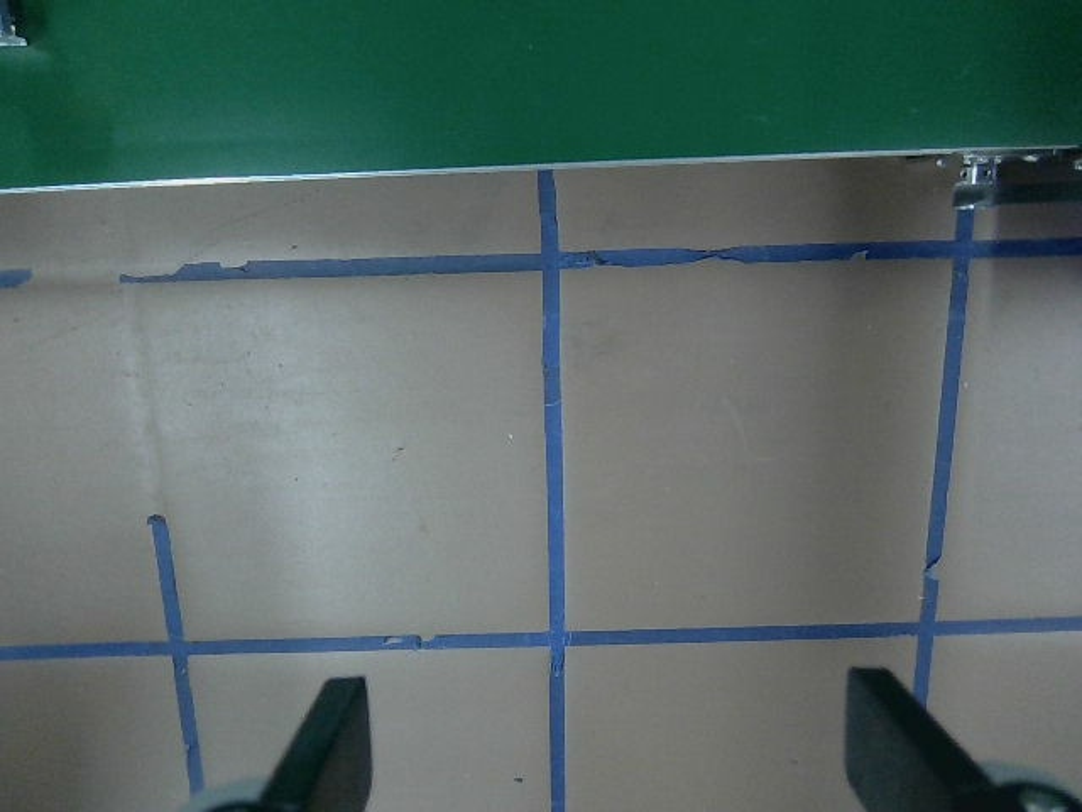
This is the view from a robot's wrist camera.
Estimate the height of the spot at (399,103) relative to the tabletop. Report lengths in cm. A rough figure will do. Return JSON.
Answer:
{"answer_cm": 7}
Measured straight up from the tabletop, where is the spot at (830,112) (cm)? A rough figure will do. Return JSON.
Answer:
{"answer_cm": 7}
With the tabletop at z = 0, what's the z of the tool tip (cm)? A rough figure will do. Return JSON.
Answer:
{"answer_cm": 32}
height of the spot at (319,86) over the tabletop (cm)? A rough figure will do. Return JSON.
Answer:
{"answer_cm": 7}
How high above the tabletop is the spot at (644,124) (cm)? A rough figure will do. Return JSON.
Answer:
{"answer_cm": 7}
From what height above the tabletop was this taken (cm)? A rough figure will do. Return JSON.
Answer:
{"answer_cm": 46}
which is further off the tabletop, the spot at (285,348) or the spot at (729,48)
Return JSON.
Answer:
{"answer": "spot at (729,48)"}
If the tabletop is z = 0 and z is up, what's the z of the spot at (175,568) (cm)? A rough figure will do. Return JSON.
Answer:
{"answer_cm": 0}
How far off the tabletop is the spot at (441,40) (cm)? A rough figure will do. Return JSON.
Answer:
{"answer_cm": 7}
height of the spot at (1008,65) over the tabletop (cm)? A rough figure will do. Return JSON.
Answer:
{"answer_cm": 7}
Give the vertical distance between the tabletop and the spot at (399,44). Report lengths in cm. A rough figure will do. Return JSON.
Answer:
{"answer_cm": 7}
